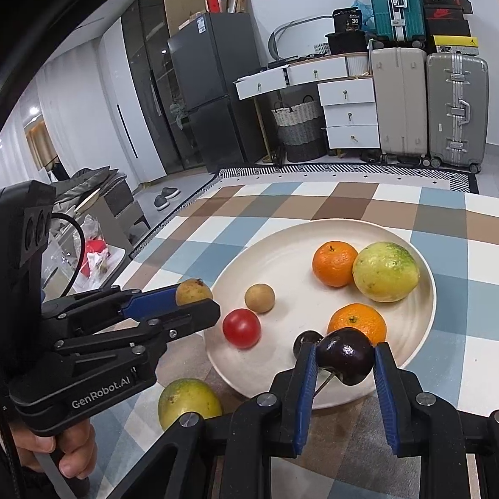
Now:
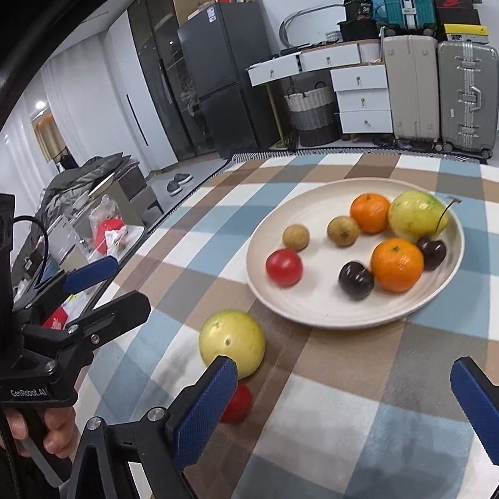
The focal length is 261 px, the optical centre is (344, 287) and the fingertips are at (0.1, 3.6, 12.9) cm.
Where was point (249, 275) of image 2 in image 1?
[206, 338]
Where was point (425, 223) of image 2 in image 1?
[389, 285]
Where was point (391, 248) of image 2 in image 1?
[349, 318]
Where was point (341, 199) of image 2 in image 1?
[309, 242]
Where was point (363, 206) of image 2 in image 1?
[325, 258]
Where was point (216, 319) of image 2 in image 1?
[171, 391]
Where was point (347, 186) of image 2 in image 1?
[315, 229]
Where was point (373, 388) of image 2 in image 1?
[326, 464]
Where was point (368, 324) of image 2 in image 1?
[317, 408]
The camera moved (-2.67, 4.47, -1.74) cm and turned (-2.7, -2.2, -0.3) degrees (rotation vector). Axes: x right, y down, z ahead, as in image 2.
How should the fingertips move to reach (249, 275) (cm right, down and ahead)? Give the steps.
Match in image 1: (206, 338)
Lens distortion: too large to triangulate
Estimated depth: about 22.9 cm
Right of the camera: about -8.7 cm
Down from the camera: about -1.1 cm
From the fingertips = (right, down, depth) - fingertips = (-8.7, -1.1, 22.9) - (0.1, 3.6, 12.9) = (-8.8, -4.7, 10.0) cm
Between the fingers? no
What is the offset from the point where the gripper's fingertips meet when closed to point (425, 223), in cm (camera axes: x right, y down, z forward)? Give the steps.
Match in image 1: (389, 285)
Lens distortion: small
With the camera's turn undone = (389, 285) rotated by (2.7, 2.2, 0.3) degrees = (400, 273)
Shift in y = 273 - 223 = 50 px
Pixels from centre = 273 - 287 = -14 px
Depth = (focal length * move down - pixels from centre * move ahead) / shift = (261 * 4.47 - (-14) * (-1.74)) / 50 = (1166.67 - 24.36) / 50 = 1142.31 / 50 = 22.8 cm
Right of the camera: about 7.5 cm
Down from the camera: about -5.9 cm
From the fingertips = (right, down, depth) - fingertips = (7.5, -5.9, 22.8) - (0.1, 3.6, 12.9) = (7.4, -9.5, 9.9) cm
Between the fingers? no
